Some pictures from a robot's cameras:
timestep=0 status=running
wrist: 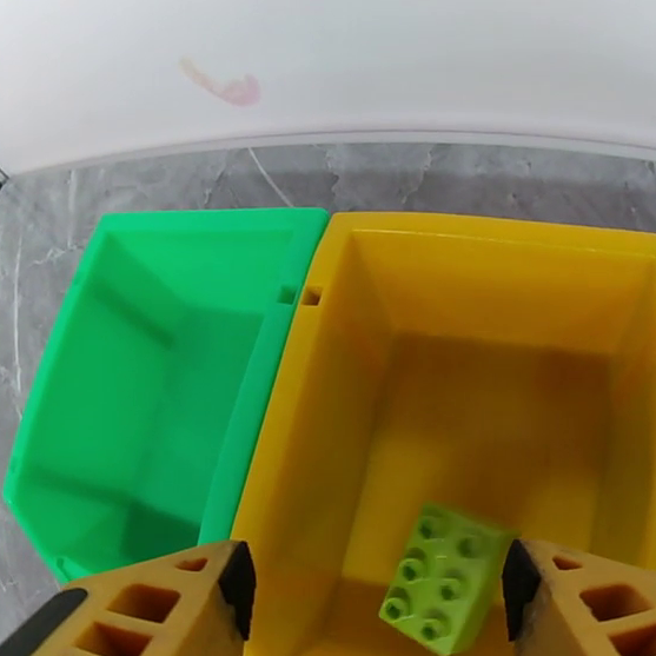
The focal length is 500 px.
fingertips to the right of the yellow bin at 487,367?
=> No.
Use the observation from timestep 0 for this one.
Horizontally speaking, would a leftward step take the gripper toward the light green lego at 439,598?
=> No.
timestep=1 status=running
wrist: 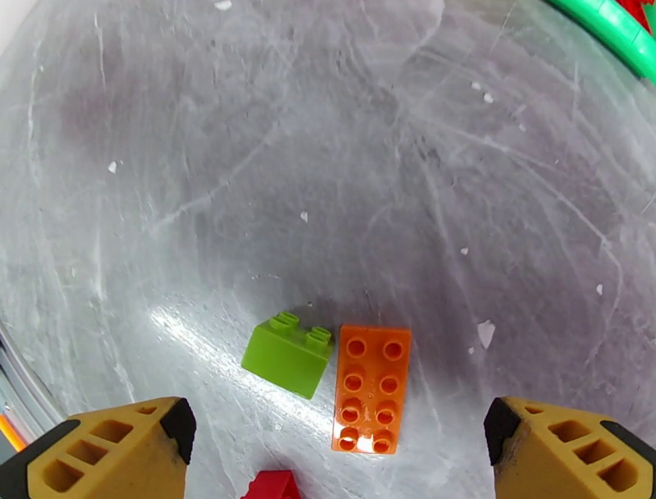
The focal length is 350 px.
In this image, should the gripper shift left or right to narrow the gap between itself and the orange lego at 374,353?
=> Right.
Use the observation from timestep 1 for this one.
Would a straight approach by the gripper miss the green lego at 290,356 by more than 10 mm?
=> Yes.
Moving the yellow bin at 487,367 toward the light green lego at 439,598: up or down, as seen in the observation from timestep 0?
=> Down.
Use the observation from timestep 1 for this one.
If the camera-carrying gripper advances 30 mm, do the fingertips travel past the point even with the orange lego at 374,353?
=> No.
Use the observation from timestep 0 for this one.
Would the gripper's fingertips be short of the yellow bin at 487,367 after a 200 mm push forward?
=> No.
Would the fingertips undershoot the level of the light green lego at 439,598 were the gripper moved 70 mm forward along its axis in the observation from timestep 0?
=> No.
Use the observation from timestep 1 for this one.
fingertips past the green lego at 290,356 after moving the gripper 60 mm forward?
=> Yes.
